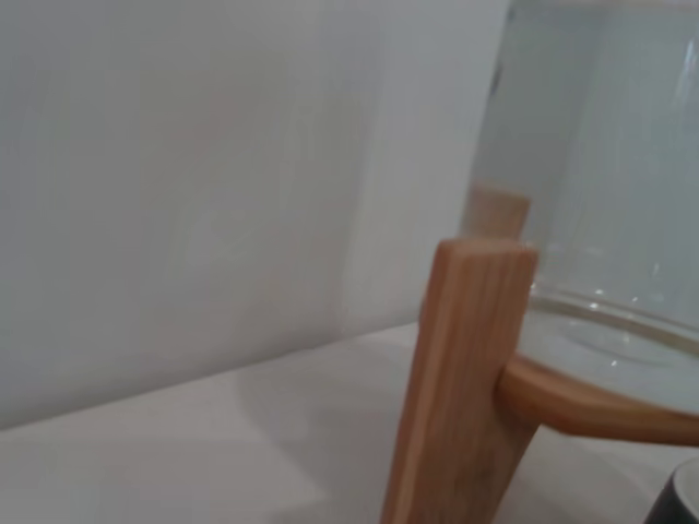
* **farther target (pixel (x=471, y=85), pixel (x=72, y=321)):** Pixel (x=471, y=85)
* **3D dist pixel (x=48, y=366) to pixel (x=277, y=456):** 12.0 cm
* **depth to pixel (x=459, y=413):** 21.8 cm
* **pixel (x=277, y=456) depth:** 32.1 cm
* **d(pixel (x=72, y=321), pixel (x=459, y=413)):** 20.1 cm
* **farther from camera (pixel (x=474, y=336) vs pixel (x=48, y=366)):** Pixel (x=48, y=366)
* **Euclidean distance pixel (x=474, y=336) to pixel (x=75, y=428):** 20.5 cm
